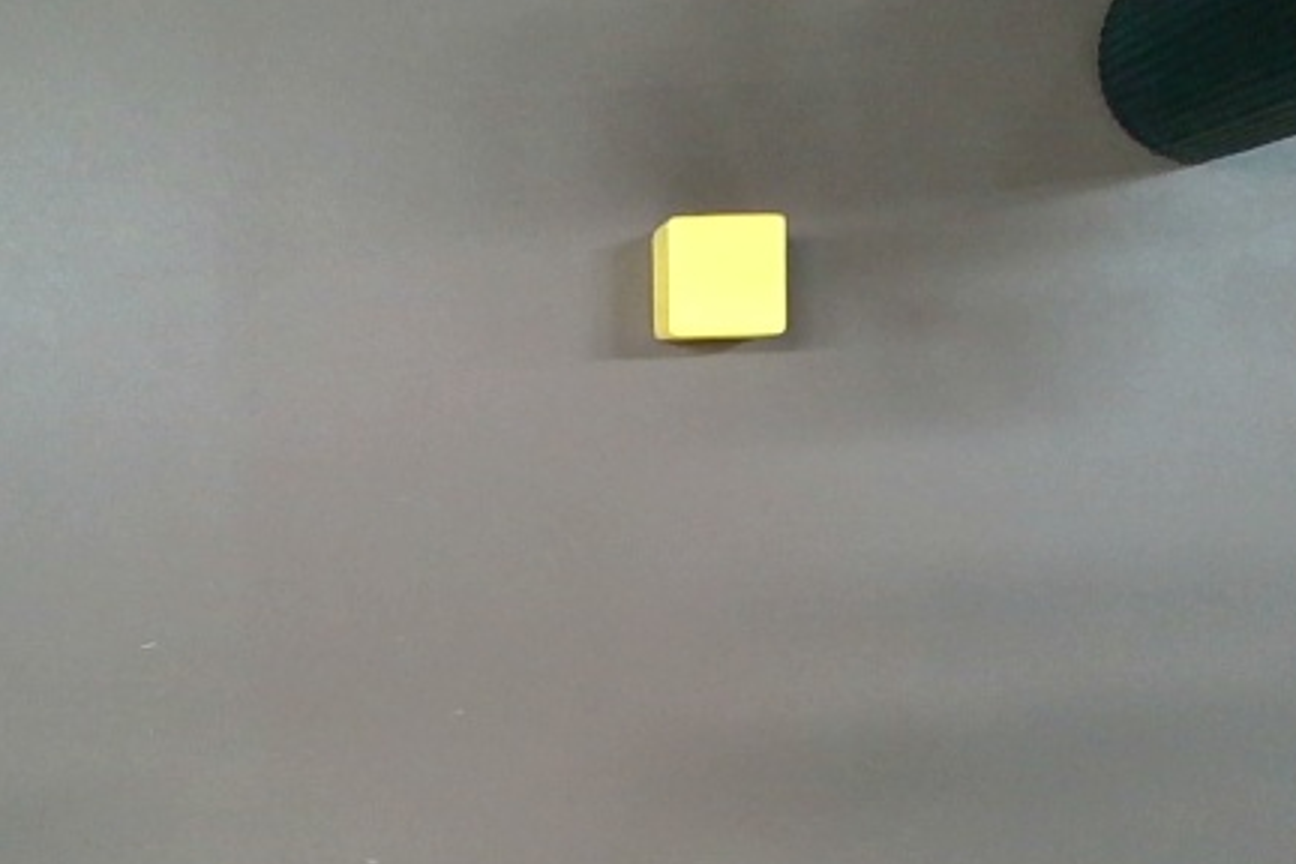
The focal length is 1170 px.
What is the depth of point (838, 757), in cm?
56.8
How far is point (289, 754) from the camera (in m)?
0.569
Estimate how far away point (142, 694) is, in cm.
56.5
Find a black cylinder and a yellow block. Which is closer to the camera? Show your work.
Black cylinder: pixel (1279, 22), depth ≈ 39.8 cm
Yellow block: pixel (712, 262), depth ≈ 48.2 cm
Depths: 39.8 < 48.2
Closer to the camera: black cylinder
